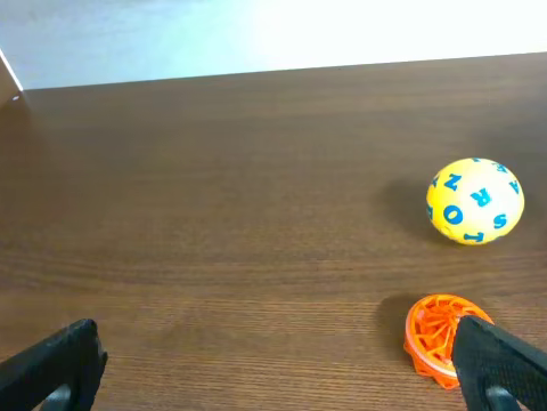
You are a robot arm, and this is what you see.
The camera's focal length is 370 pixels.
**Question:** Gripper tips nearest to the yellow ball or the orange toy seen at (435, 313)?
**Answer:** The orange toy

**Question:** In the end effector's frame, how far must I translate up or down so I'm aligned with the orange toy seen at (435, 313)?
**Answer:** 0.086 m down

